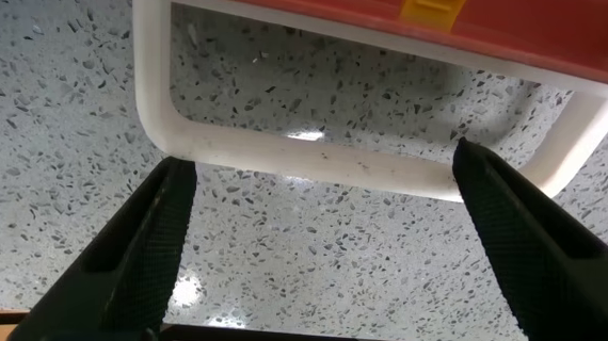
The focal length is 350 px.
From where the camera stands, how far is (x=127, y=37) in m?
0.12

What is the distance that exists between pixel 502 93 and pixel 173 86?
13.2 centimetres

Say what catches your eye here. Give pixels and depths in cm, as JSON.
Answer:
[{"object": "white rectangular loop handle", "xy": [315, 167], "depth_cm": 11.4}]

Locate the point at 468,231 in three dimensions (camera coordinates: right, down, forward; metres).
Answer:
(0.084, 0.031, 0.177)

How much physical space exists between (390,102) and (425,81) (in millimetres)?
15

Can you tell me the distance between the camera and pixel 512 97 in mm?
144

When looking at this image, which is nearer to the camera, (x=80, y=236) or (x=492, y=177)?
(x=492, y=177)

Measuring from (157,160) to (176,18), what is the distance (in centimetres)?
5.7

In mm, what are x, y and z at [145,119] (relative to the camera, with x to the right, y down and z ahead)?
(-47, -15, 102)

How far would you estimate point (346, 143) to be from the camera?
14.7cm

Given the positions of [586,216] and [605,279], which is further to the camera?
[586,216]

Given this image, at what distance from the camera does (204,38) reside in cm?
12.2

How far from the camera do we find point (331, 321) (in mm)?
202

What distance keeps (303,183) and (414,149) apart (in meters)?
0.05

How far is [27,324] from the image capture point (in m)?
0.06

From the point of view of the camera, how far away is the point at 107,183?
146 millimetres

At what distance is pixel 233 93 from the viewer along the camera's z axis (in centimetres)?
13.3

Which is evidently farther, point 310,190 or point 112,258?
point 310,190
